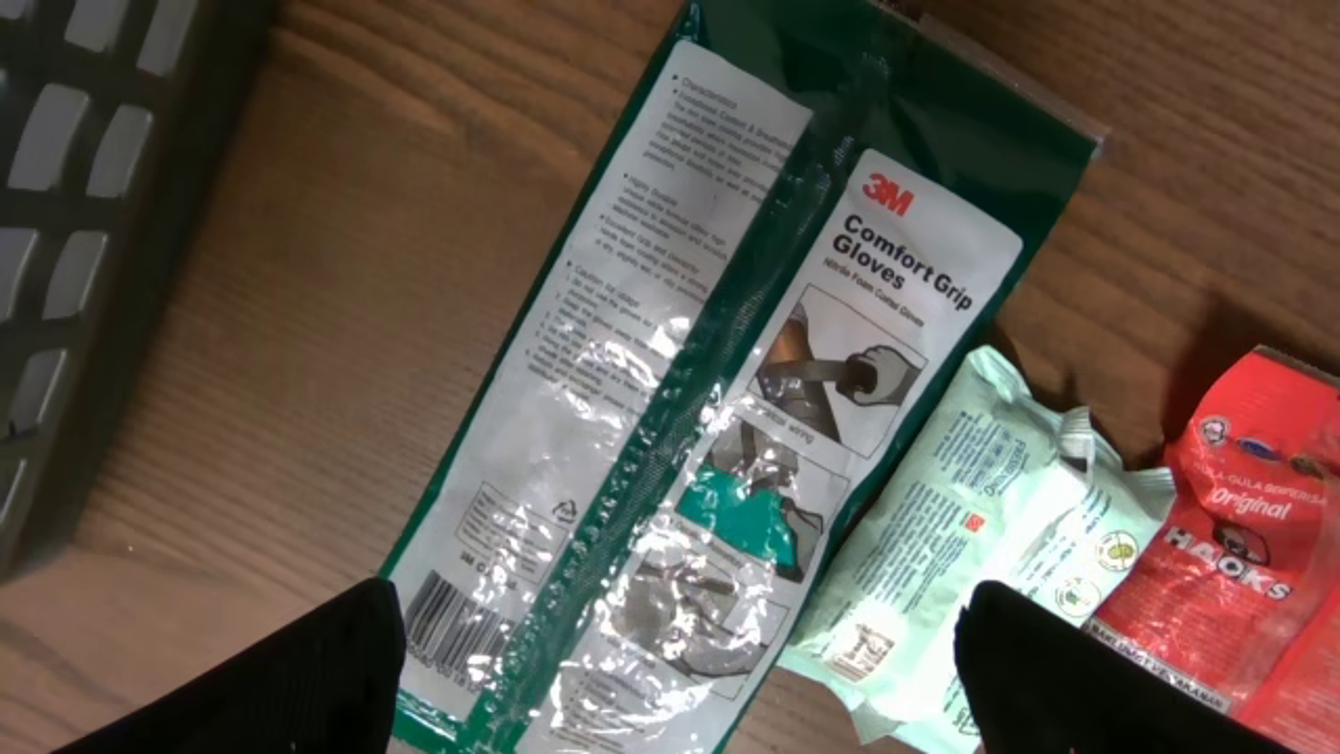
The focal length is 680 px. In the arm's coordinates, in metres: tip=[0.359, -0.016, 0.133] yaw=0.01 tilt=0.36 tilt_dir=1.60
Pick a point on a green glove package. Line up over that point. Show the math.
Green glove package: at (834, 179)
Where the gripper would land: (676, 443)
Offset right in the image: about 0.049 m
Offset up in the image: about 0.085 m
Image right, in the arm's axes = (cos(yaw), sin(yaw)) = (cos(0.01), sin(0.01)) = (1.000, 0.010)
Image up, in the arm's axes = (-sin(yaw), cos(yaw)) = (-0.010, 1.000)
Move = offset right * image right + offset up * image up = 0.049 * (1.000, 0.010) + 0.085 * (-0.010, 1.000) = (0.048, 0.085) m
New position = tip + move = (0.359, -0.016) + (0.048, 0.085) = (0.407, 0.069) m
Length of the move = sqrt(0.048^2 + 0.085^2) = 0.098 m
Lined up to begin with (within 0.02 m)? 0.098 >= 0.02, so no
